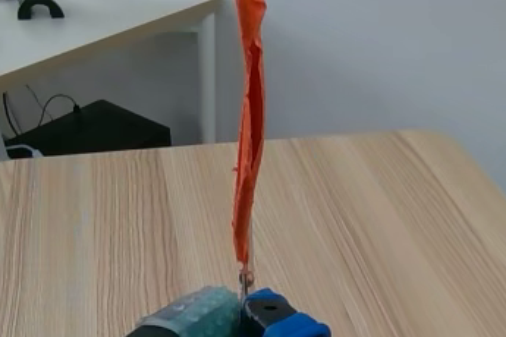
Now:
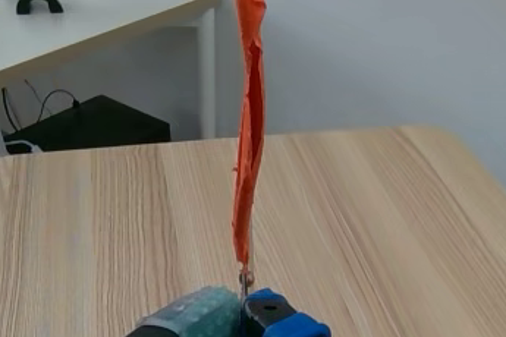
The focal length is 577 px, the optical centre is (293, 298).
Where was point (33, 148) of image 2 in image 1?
[33, 153]
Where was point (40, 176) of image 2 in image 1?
[41, 180]
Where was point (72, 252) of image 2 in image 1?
[72, 256]
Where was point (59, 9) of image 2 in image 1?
[60, 14]
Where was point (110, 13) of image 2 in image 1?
[111, 19]
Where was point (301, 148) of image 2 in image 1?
[301, 153]
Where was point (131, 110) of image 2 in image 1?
[131, 115]
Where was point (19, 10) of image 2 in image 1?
[21, 16]
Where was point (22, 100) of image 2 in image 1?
[23, 105]
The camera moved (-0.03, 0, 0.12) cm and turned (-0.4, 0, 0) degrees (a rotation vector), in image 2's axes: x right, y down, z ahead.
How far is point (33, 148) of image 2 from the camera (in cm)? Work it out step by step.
Same point in image 1: (33, 153)
Lens distortion: small
With the camera's turn undone = (33, 153) rotated by (0.4, 0, 0) degrees = (33, 149)
Parallax in y = 149 - 148 = 1 px, too small to triangulate
Estimated depth ≈ 113.7 cm
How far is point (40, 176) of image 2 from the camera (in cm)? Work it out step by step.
Same point in image 1: (41, 180)
Lens distortion: small
With the camera's turn undone = (41, 180) rotated by (0.4, 0, 0) degrees = (41, 176)
Parallax in x = 41 - 40 = 1 px, too small to triangulate
Estimated depth ≈ 64.4 cm
